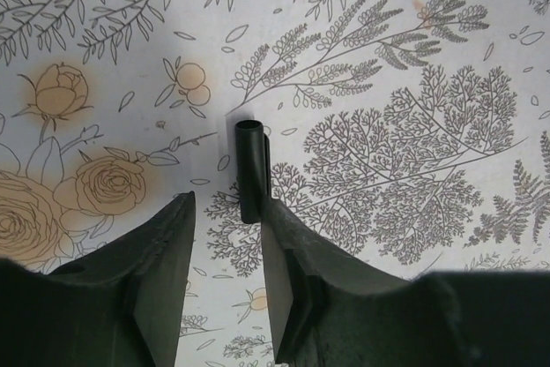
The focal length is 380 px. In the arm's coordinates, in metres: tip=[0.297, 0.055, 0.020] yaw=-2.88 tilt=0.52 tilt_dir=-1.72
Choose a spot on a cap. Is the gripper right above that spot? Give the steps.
Cap: at (252, 164)
Spot straight below the gripper: (219, 194)
Gap right in the image ~ 0.011 m
Gap up in the image ~ 0.016 m
Image right, in the arm's axes = (cos(yaw), sin(yaw)) = (cos(-2.88), sin(-2.88)) = (-0.966, -0.259)
Image up, in the arm's axes = (-sin(yaw), cos(yaw)) = (0.259, -0.966)
Move = gap right * image right + gap up * image up = 0.011 * (-0.966, -0.259) + 0.016 * (0.259, -0.966) = (-0.006, -0.018) m
Goal = tip + move = (0.297, 0.055) + (-0.006, -0.018) = (0.291, 0.037) m
Distance to move = sqrt((-0.006)**2 + (-0.018)**2) = 0.019 m
Lined up (within 0.02 m)? 0.019 < 0.02, so yes
